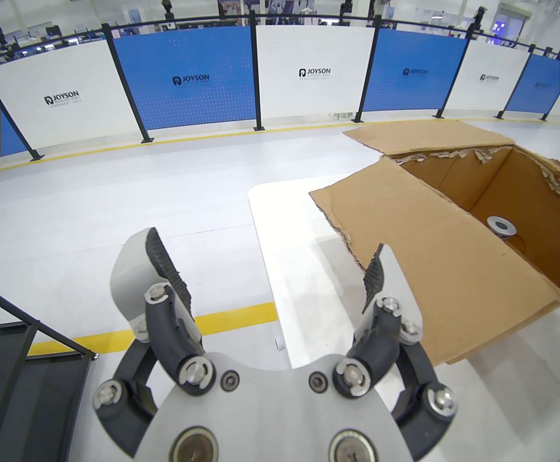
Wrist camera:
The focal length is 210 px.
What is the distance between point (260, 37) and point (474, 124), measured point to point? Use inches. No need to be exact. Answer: ~128 in
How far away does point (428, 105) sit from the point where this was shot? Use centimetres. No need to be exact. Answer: ~296 cm
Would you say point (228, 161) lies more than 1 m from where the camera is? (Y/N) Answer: Y
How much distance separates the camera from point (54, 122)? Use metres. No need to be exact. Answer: ~2.17 m
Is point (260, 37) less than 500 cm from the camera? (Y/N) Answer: Y
